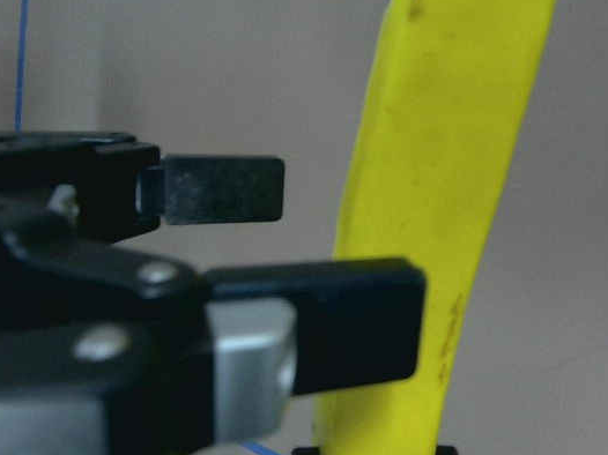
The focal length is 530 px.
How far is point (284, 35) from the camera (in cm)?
41.2
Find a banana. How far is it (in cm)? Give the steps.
Position in the image: (467, 20)
Opposite edges: (351, 165), (496, 203)
Span in the image = sqrt((496 - 351)^2 + (203 - 165)^2) = 150 px
Actual span ≈ 3.2 cm
Distance = focal length * actual span / span in the image = 530 * 3.2 / 150 = 11.3 cm
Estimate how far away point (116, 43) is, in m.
0.49
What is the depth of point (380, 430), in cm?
12.2
